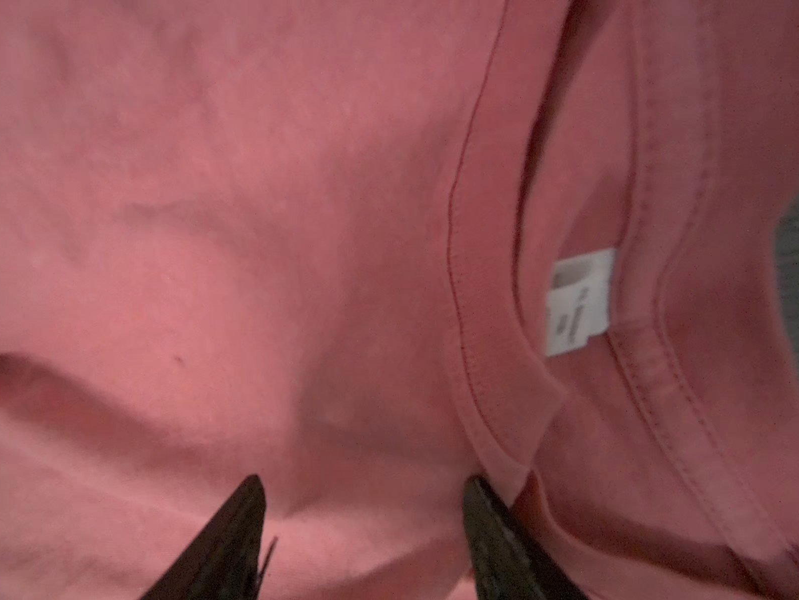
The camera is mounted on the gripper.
[request] Please say whether the collar lies to the right of the robot's hand.
A) Yes
B) No
[reply] A)
[request] Please say whether the white neck label lies to the right of the robot's hand.
A) No
B) Yes
[reply] B)
[request] Distance the end effector must still advance to draw even with the white neck label?
[reply] 0.7 inches.
[request] How far forward along the gripper's axis does the collar sit relative to the gripper's fingertips?
A) 0.9 inches
B) 0.2 inches
C) 0.1 inches
D) 0.4 inches
[reply] A)
